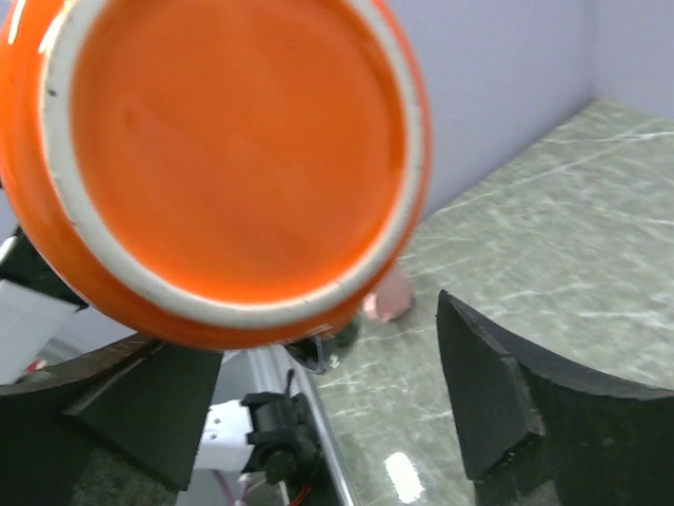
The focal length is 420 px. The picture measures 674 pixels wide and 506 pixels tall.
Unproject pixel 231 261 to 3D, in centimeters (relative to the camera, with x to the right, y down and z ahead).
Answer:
(-2.2, 0.2, 8.1)

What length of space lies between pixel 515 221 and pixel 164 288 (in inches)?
26.52

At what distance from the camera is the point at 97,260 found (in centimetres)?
6.9

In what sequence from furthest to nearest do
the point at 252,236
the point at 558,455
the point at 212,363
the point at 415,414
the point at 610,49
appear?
the point at 610,49, the point at 415,414, the point at 212,363, the point at 252,236, the point at 558,455

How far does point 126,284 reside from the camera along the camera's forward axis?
0.070 meters

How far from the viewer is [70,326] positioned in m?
0.641

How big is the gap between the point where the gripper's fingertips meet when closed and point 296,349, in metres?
0.021

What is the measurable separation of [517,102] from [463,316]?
0.716m

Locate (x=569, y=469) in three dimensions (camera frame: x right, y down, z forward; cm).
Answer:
(3.4, 3.3, 6.1)

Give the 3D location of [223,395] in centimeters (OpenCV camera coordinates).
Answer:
(-21.4, 25.5, 72.6)

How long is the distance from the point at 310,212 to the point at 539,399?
54mm

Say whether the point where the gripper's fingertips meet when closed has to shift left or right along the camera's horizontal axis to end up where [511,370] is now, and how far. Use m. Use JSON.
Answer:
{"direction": "right", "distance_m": 0.037}

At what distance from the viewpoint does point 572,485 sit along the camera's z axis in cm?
6.2

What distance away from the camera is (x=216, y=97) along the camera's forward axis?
3.06 inches

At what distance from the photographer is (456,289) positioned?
0.642 m

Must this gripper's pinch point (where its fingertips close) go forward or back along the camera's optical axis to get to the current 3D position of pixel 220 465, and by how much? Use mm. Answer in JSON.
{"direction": "forward", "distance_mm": 307}

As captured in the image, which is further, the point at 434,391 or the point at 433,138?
the point at 433,138

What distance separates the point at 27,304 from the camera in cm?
26.4

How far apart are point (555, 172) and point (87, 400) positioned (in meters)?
0.758

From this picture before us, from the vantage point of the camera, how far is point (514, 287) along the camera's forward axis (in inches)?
23.56

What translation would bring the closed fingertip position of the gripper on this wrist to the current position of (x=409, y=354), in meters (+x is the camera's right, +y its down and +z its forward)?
(0.099, 0.134, 0.460)

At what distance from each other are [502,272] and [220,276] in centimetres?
60.2

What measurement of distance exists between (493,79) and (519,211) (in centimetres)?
22.1

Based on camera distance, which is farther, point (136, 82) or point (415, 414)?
point (415, 414)

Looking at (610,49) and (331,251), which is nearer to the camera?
(331,251)

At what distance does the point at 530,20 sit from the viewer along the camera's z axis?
0.644 meters

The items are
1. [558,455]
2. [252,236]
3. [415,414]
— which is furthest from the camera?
[415,414]
